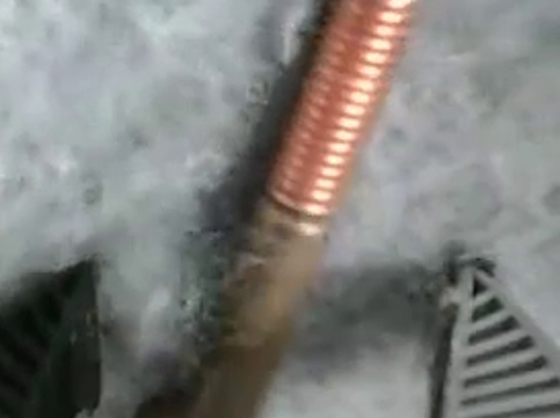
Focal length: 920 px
By my estimate, pixel (204,103) is 10.4 cm from the camera.
In this photo, of pixel (156,287) and pixel (1,72), the more distant one is pixel (156,287).
Pixel (208,66) is at a depth of 10.2 cm.
